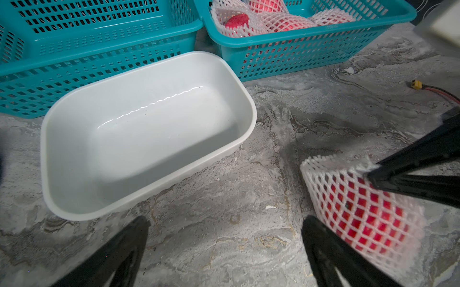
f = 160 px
| the white tub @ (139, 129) sideways correction | left by 5.5 in |
| TCP to the white tub along tool axis | 6.8 in |
